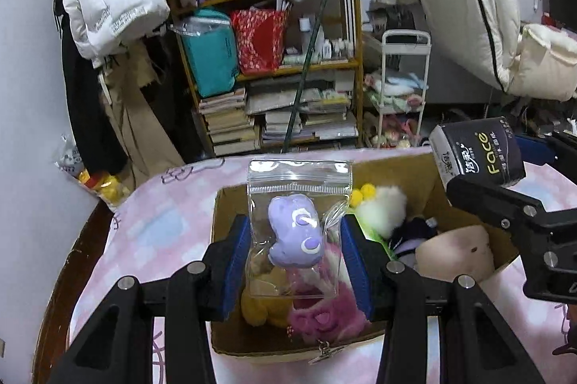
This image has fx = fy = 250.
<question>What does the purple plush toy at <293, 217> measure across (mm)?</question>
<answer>24 mm.</answer>
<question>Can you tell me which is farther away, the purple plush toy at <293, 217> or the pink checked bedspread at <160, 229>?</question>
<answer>The pink checked bedspread.</answer>
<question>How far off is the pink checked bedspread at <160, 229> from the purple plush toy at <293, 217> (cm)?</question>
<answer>30.2 cm.</answer>
